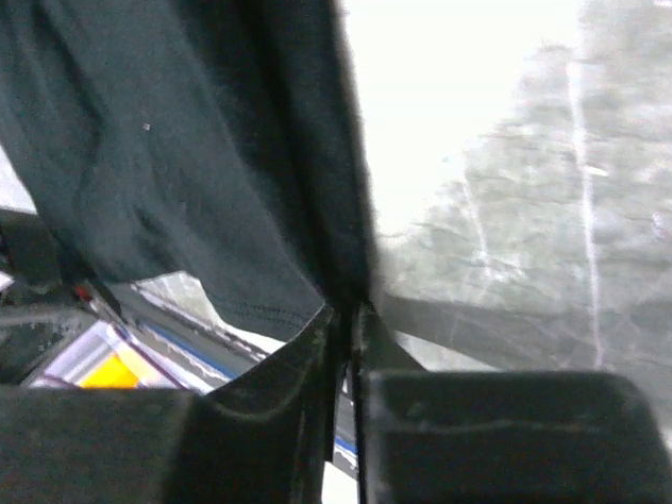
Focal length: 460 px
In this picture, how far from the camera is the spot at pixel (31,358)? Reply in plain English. In this image, the depth of the spot at pixel (31,358) is roughly 233 millimeters.
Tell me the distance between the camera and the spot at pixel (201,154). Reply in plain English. The spot at pixel (201,154) appears at a camera distance of 145 millimeters.
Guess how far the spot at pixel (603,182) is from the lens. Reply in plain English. Looking through the camera, the spot at pixel (603,182) is about 72 millimeters away.
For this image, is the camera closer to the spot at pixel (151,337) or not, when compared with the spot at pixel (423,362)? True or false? False
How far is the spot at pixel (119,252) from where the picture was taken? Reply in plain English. The spot at pixel (119,252) has a depth from the camera of 228 millimeters.
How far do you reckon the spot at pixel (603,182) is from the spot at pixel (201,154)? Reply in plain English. The 3D distance between the spot at pixel (603,182) and the spot at pixel (201,154) comes to 114 millimeters.
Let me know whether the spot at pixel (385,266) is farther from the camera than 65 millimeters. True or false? True
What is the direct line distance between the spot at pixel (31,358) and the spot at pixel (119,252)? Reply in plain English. Measured in 3D, the distance from the spot at pixel (31,358) to the spot at pixel (119,252) is 68 millimeters.
